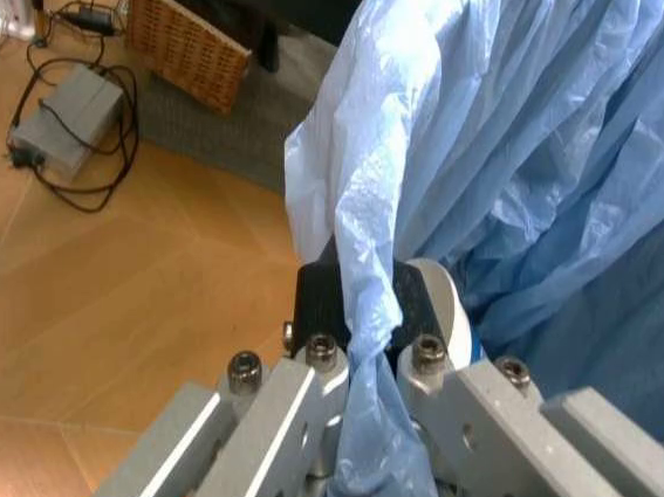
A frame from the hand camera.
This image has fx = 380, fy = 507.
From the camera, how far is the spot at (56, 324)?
The estimated depth of the spot at (56, 324) from the camera is 74.6 cm.

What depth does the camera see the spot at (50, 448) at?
Seen from the camera, the spot at (50, 448) lies at a depth of 65.6 cm.

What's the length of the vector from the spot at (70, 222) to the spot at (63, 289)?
The 3D distance between the spot at (70, 222) and the spot at (63, 289) comes to 13.2 cm.

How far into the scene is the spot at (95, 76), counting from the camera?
The picture puts the spot at (95, 76) at a depth of 99.9 cm.

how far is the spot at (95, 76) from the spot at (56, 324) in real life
The distance of the spot at (56, 324) from the spot at (95, 76) is about 53.4 cm.

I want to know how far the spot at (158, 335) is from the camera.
The picture puts the spot at (158, 335) at a depth of 82.1 cm.

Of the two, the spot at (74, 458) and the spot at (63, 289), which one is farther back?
Between the spot at (74, 458) and the spot at (63, 289), the one lying at greater depth is the spot at (63, 289).

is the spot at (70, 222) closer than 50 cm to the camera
No

